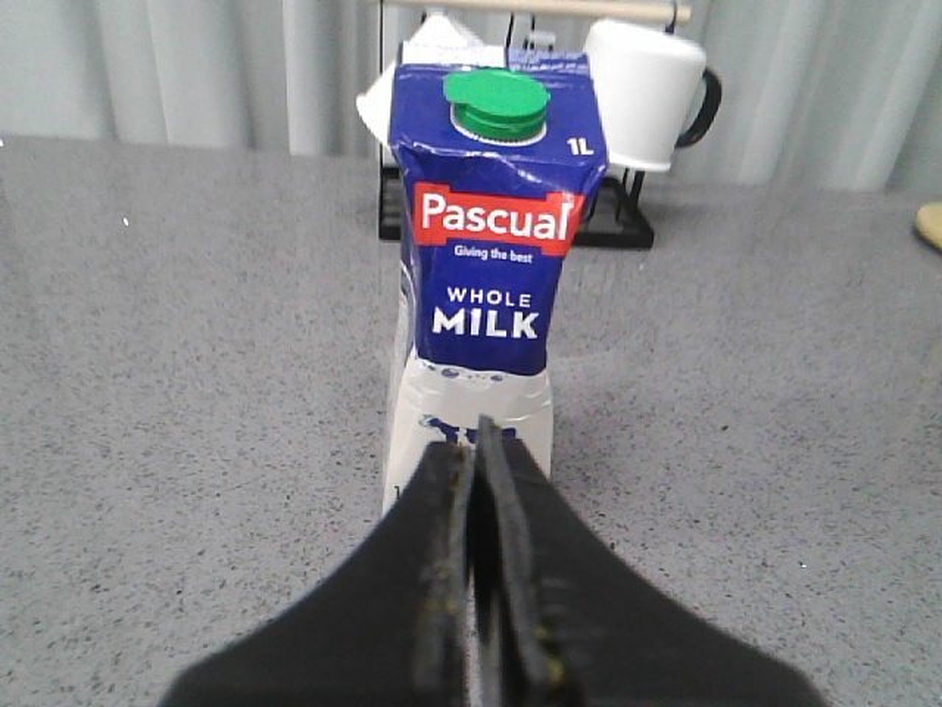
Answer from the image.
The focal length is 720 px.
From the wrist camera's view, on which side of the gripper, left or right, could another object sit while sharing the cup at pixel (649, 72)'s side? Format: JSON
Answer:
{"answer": "right"}
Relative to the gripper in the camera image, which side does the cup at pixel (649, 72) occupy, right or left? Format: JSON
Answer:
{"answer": "right"}
